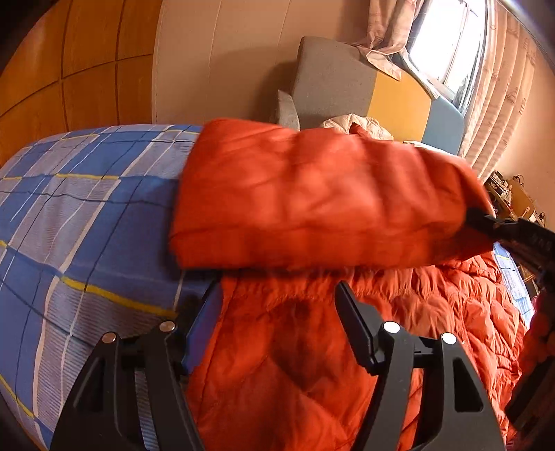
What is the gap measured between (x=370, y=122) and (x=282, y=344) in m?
0.931

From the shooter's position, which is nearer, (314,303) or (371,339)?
(371,339)

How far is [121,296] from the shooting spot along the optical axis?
0.132 meters

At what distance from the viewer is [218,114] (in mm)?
1173

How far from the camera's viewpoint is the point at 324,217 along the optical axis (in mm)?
108

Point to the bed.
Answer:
(69, 215)

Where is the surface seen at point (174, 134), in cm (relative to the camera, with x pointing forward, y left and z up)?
(31.7, 18.2, 17.3)

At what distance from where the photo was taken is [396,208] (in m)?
0.112

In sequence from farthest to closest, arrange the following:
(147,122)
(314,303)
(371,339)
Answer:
(147,122), (314,303), (371,339)

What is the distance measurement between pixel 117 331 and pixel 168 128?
0.359 metres

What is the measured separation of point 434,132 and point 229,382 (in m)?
1.375

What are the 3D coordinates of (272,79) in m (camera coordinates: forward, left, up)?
(1.011, 0.029, 0.891)

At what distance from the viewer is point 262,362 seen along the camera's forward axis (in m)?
0.102

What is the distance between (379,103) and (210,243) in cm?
108.3

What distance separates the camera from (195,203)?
0.113 m

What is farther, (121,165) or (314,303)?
(121,165)

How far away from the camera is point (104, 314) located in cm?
11.7

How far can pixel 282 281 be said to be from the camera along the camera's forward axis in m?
0.137
